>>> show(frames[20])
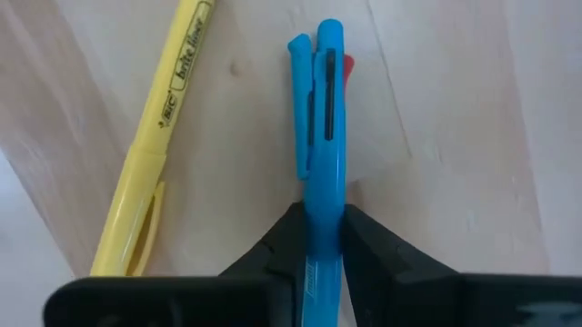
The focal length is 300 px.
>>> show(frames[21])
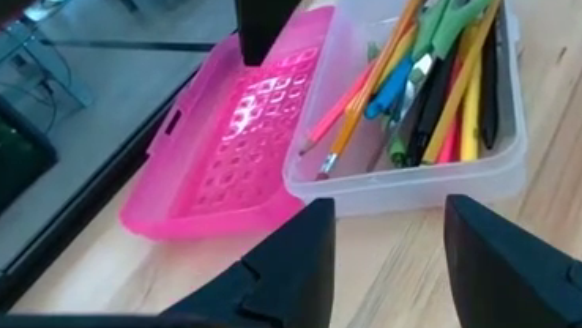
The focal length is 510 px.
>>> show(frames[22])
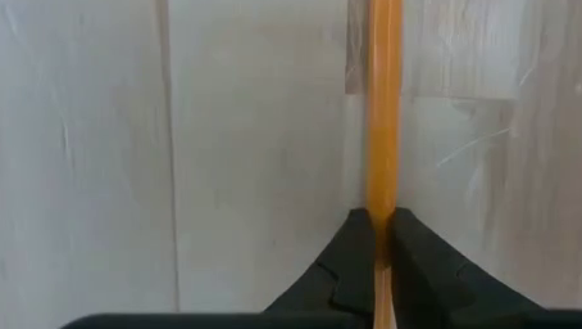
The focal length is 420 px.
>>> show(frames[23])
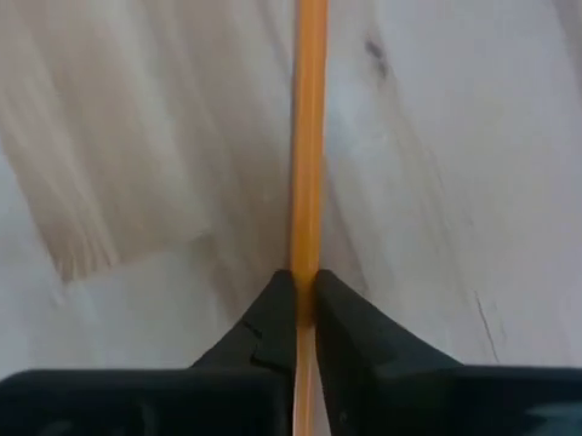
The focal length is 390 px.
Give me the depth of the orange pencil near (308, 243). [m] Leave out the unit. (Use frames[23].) 0.105
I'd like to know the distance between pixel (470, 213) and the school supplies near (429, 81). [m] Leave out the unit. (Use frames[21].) 0.230
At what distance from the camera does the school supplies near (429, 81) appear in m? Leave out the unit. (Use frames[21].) 0.308
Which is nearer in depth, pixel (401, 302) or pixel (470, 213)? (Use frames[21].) pixel (470, 213)
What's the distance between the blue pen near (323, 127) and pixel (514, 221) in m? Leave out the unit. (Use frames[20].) 0.086
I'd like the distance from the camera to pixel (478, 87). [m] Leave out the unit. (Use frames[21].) 0.295
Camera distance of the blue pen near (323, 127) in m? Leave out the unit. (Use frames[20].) 0.093
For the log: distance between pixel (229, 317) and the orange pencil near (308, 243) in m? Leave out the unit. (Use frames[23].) 0.030
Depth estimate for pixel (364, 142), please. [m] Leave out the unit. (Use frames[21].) 0.318
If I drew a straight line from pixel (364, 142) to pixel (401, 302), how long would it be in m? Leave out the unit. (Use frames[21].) 0.106
